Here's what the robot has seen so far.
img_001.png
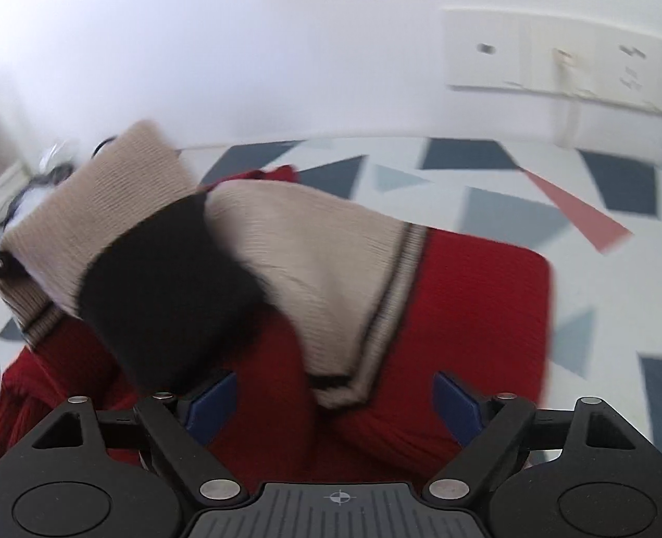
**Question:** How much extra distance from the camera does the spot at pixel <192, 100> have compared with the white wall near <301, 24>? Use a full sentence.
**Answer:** Seen from the camera, the spot at pixel <192, 100> lies further off than the white wall near <301, 24> by about 10.9 centimetres.

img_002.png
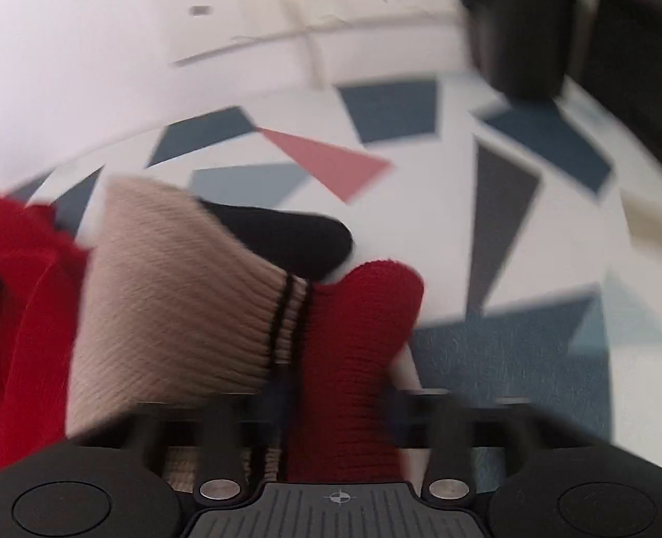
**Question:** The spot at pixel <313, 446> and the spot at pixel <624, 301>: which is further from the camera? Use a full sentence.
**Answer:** Of the spot at pixel <313, 446> and the spot at pixel <624, 301>, the one with the larger depth is the spot at pixel <624, 301>.

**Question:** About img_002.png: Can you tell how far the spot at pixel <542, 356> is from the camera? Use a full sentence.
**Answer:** The spot at pixel <542, 356> appears at a camera distance of 17.0 centimetres.

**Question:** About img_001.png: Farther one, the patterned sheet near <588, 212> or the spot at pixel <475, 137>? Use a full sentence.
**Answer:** Of the patterned sheet near <588, 212> and the spot at pixel <475, 137>, the more remote from the camera is the spot at pixel <475, 137>.

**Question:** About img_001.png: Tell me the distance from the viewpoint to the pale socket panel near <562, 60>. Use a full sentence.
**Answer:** From where the picture was taken, the pale socket panel near <562, 60> is about 31.5 centimetres away.

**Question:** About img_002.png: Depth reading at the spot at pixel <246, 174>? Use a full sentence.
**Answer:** From the lens, the spot at pixel <246, 174> is about 28.8 centimetres away.

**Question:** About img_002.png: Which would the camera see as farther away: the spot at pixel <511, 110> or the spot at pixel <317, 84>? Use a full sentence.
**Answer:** Between the spot at pixel <317, 84> and the spot at pixel <511, 110>, the one that lies farther from the camera is the spot at pixel <317, 84>.

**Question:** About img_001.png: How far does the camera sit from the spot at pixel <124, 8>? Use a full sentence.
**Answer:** The camera is separated from the spot at pixel <124, 8> by 39.2 centimetres.

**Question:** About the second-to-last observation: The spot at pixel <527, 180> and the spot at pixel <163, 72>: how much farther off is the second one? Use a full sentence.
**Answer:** With the spot at pixel <527, 180> set to zero depth, the spot at pixel <163, 72> sits at 9.9 centimetres.

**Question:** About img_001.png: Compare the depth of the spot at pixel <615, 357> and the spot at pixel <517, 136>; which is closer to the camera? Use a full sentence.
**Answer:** Of the spot at pixel <615, 357> and the spot at pixel <517, 136>, the camera is closer to the spot at pixel <615, 357>.

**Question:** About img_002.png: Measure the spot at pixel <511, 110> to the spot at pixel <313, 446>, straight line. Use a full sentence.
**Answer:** The Euclidean distance from the spot at pixel <511, 110> to the spot at pixel <313, 446> measures 32.4 centimetres.

